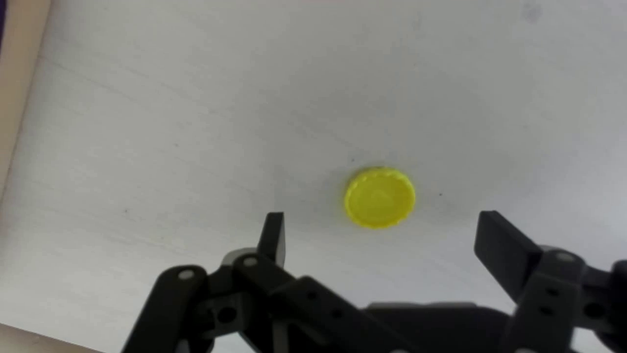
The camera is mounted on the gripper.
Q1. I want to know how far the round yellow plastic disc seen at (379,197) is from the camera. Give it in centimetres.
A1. ~16.1 cm

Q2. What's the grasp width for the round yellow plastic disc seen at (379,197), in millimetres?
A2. ~32 mm

